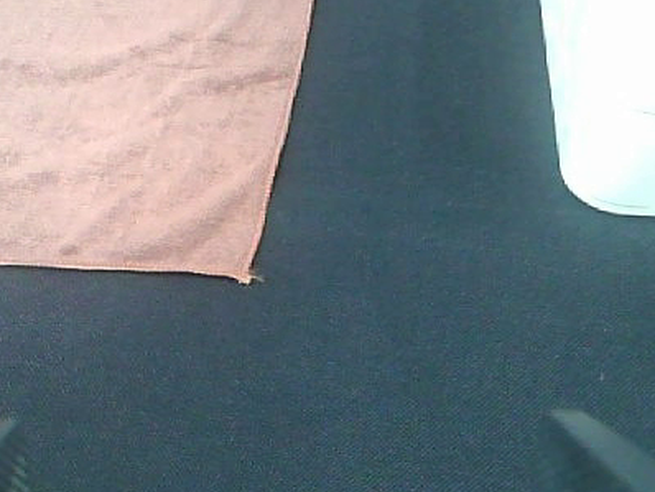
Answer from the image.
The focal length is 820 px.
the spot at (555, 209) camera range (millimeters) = 487
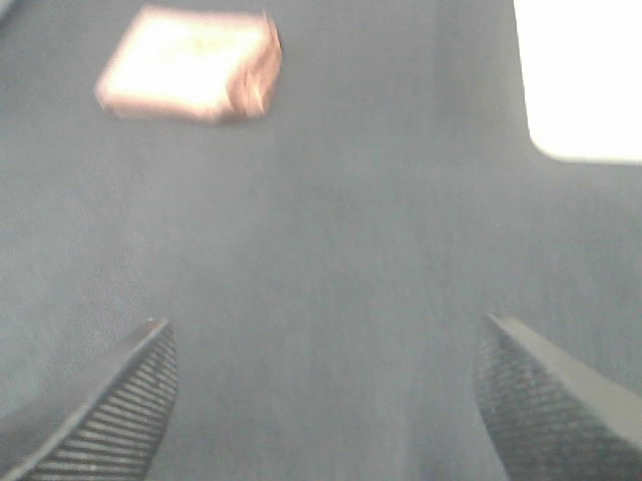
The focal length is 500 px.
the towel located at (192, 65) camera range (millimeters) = 522
